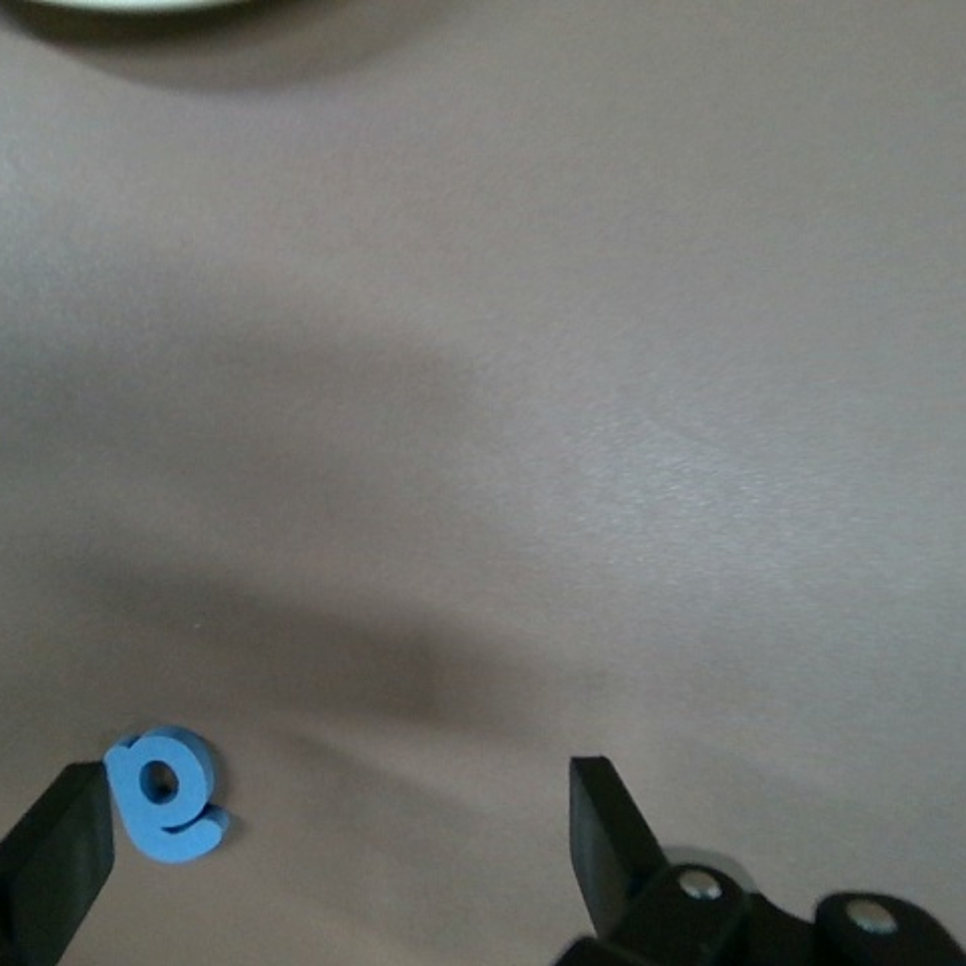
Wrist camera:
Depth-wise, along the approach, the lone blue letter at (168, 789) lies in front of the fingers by 34 mm.
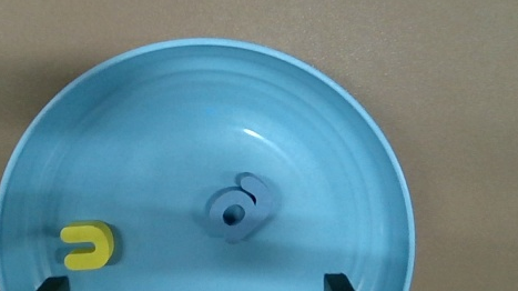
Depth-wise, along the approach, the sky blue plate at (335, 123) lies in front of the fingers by 48 mm.
